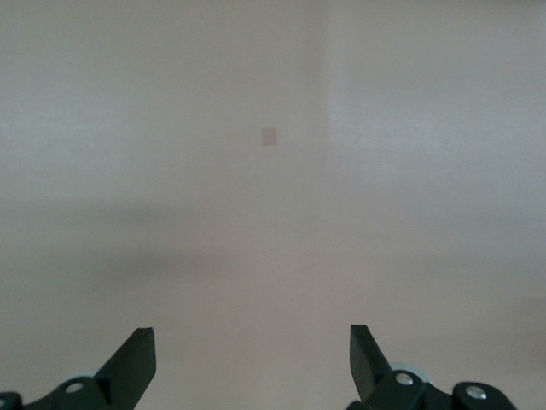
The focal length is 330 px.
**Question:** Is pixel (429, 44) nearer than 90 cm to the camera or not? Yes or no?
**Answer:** yes

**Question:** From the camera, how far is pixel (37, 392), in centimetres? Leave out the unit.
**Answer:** 60.5

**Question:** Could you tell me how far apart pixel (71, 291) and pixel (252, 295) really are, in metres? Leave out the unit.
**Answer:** 0.324

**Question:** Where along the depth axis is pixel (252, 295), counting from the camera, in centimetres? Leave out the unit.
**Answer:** 59.6

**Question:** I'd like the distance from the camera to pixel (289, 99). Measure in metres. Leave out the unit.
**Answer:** 0.553

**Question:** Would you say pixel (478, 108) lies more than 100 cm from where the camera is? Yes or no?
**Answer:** no

